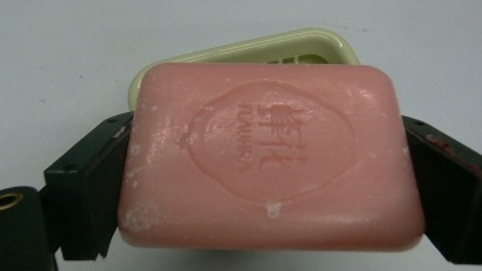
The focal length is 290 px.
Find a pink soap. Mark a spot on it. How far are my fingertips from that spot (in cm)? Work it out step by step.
Where the fingertips would meet: pixel (255, 130), depth ≈ 11.4 cm
Pink soap: pixel (269, 167), depth ≈ 6.4 cm
Ahead = object depth - fingertip depth = 6.4 - 11.4 = -5.0 cm
Right of the fingertips ≈ -0.1 cm
Down from the fingertips ≈ 0.5 cm
Total distance = √(ahead² + right² + down²) = √((-5.0)² + (-0.1)² + 0.5²) = 5.0 cm
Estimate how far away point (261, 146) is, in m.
0.066
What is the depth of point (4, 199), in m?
0.060
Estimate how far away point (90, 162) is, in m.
0.062
